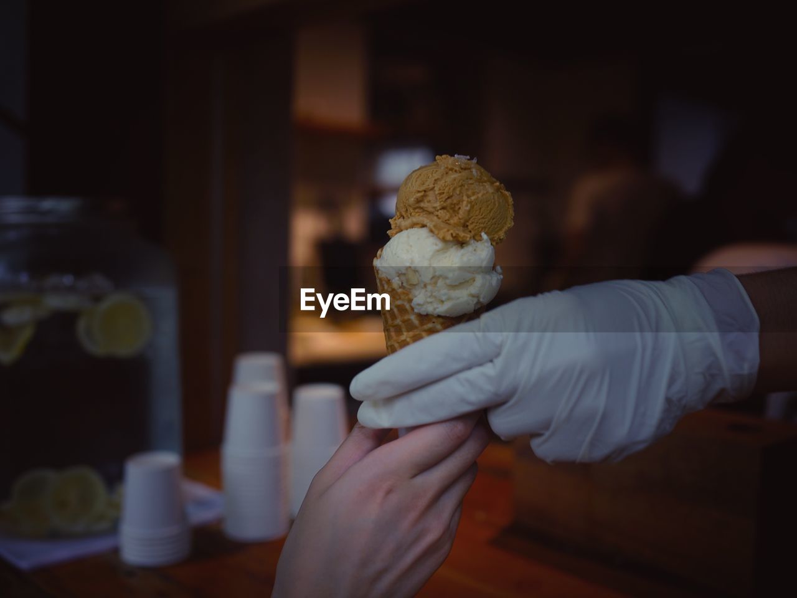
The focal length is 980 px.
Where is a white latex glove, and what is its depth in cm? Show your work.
Pixel: (577, 365)
Edges: (357, 397), (756, 339)
Size in the image = √((756 − 357)² + (397 − 339)²) = 403 px
True size ≈ 20.7 cm
Depth = focal length × true size / size in the image = 980 × 20.7 / 403 = 50.3 cm
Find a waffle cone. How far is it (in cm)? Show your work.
Pixel: (409, 319)
Edges: (381, 308), (477, 317)
Size in the image = √((477 − 381)² + (317 − 308)²) = 96 px
True size ≈ 5.1 cm
Depth = focal length × true size / size in the image = 980 × 5.1 / 96 = 52.1 cm
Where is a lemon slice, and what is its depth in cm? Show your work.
Pixel: (116, 327)
Edges: (77, 336), (150, 317)
Size in the image = √((150 − 77)² + (336 − 317)²) = 75 px
True size ≈ 5.7 cm
Depth = focal length × true size / size in the image = 980 × 5.7 / 75 = 74.5 cm
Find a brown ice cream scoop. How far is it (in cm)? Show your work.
Pixel: (453, 202)
Edges: (398, 197), (512, 208)
Size in the image = √((512 − 398)² + (208 − 197)²) = 115 px
True size ≈ 5.8 cm
Depth = focal length × true size / size in the image = 980 × 5.8 / 115 = 49.4 cm
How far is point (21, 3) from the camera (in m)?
0.873
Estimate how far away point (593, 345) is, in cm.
50.1
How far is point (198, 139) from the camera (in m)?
0.972
